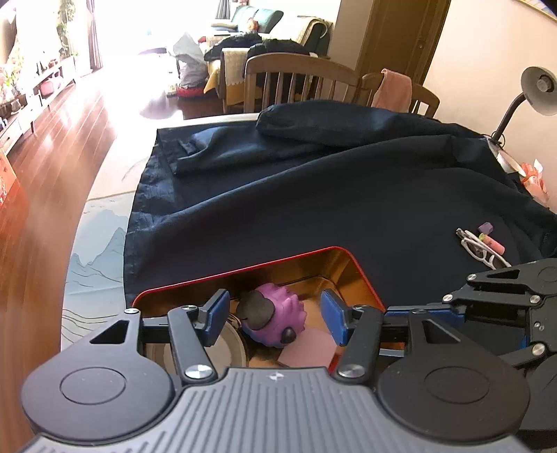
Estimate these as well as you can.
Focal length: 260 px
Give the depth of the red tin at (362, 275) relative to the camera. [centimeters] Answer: 20.5 centimeters.
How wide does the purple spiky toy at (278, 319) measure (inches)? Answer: 2.0 inches.
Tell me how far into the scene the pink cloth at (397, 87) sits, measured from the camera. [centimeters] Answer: 88.4 centimeters.
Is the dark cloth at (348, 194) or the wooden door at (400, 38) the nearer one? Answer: The dark cloth.
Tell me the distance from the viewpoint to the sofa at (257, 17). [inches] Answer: 90.1 inches.
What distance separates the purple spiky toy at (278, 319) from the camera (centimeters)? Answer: 18.1 centimeters.
